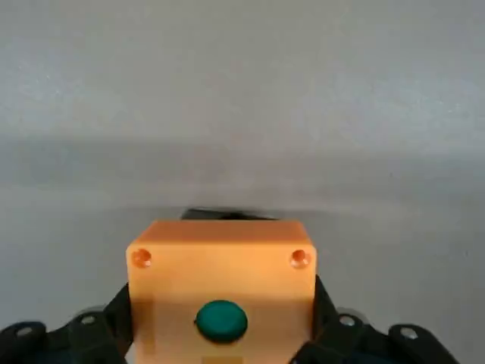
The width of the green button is 0.022 m.
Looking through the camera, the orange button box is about 0.117 m away.
